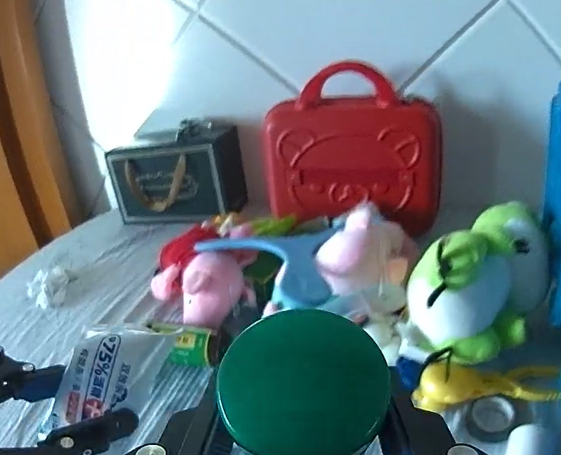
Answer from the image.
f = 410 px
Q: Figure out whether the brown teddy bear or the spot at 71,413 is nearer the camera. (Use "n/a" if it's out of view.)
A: n/a
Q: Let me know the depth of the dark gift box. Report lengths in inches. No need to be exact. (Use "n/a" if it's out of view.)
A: 32
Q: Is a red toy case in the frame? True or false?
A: True
